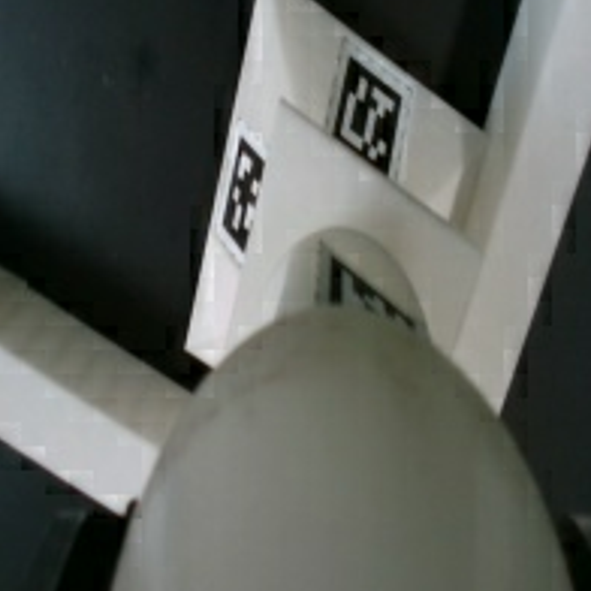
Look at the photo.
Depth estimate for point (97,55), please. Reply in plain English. 17.5 cm.
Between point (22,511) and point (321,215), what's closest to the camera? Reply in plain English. It's point (321,215).
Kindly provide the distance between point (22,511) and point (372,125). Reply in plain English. Best guess: 17.8 cm.
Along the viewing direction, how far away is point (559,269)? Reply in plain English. Close to 18.4 cm.
